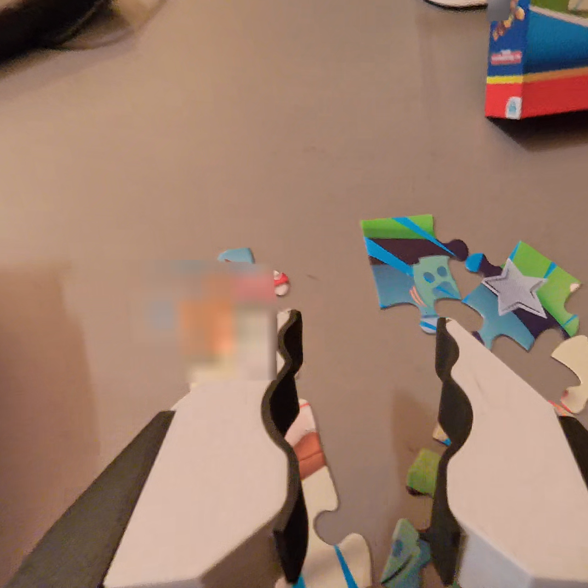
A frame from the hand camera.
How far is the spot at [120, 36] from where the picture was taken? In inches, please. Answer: 13.7
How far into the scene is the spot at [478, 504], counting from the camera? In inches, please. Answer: 2.5
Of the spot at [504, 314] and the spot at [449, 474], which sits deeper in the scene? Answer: spot at [504, 314]
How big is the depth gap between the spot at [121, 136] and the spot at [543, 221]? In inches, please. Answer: 1.9
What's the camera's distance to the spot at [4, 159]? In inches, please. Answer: 11.4
